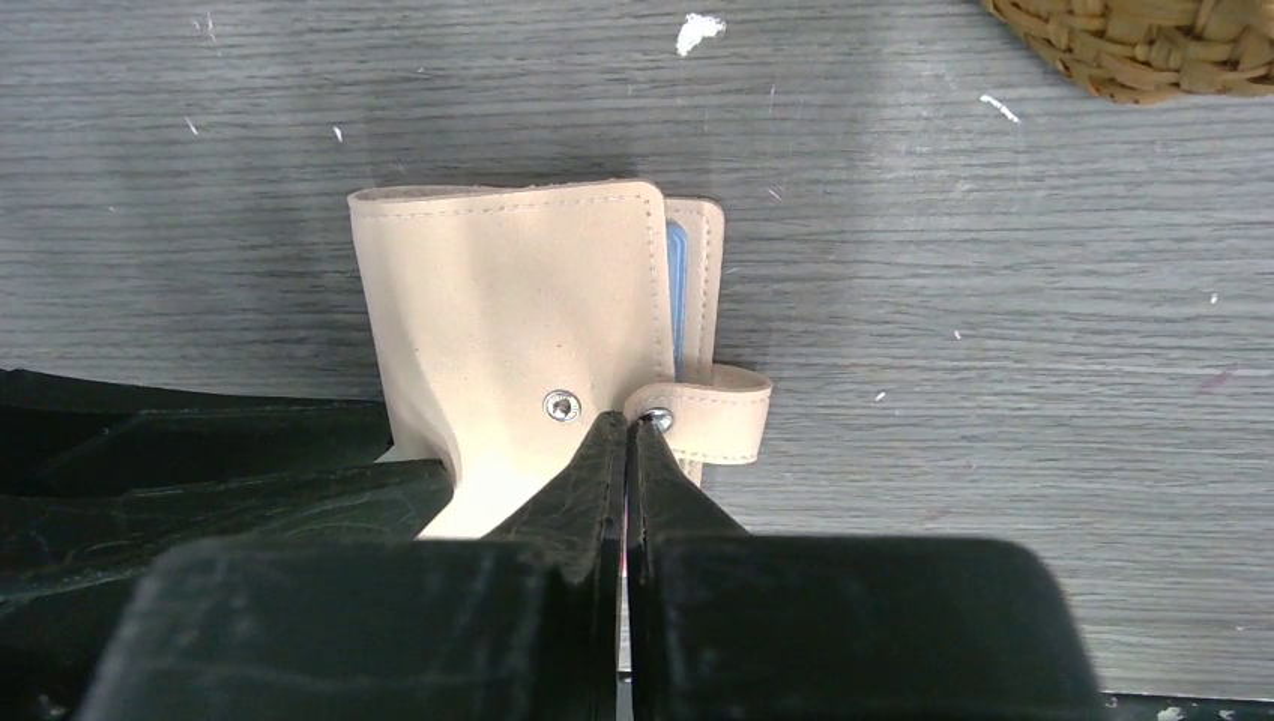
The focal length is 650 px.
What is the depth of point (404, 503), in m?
0.152
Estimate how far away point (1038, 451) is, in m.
0.170
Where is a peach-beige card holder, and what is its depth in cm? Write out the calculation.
Position in the image: (513, 322)
Edge pixels: (379, 368), (716, 325)
Apparent span = sqrt((716 - 379)**2 + (368 - 325)**2) = 340 px
Real span ~ 7.9 cm
Distance from the camera = focal length * real span / apparent span = 650 * 7.9 / 340 = 15.1 cm
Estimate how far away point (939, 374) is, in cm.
16.3
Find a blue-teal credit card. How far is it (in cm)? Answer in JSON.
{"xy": [673, 301], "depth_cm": 14.5}
